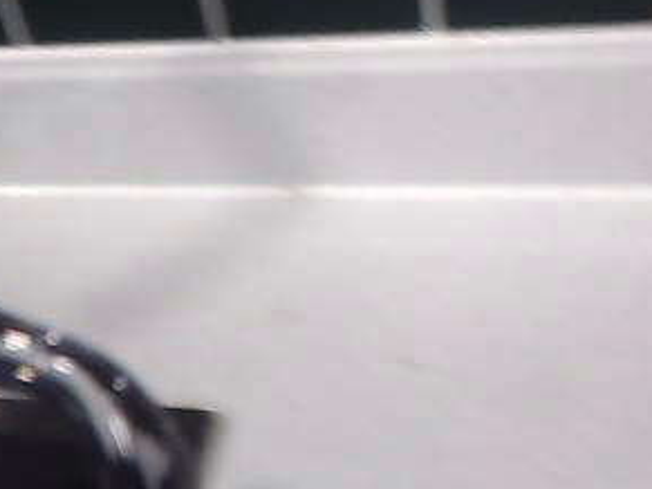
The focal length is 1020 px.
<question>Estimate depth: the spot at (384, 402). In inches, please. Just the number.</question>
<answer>11.6</answer>
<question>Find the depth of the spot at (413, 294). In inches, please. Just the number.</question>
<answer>12.9</answer>
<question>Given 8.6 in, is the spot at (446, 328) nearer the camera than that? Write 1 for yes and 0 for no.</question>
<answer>0</answer>
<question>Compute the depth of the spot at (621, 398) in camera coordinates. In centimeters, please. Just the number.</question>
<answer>28.5</answer>
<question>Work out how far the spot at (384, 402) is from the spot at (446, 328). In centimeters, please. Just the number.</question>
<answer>3.4</answer>
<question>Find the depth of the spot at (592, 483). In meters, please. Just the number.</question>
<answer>0.266</answer>
